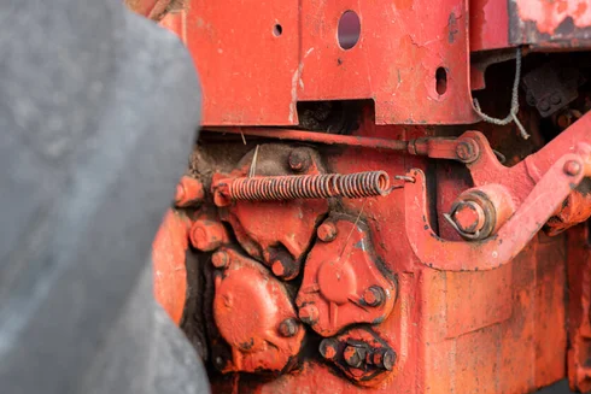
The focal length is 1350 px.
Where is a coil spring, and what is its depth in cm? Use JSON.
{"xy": [310, 187], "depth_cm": 126.9}
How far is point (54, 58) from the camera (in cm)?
83.5
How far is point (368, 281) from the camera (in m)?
1.286
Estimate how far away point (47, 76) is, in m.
0.833
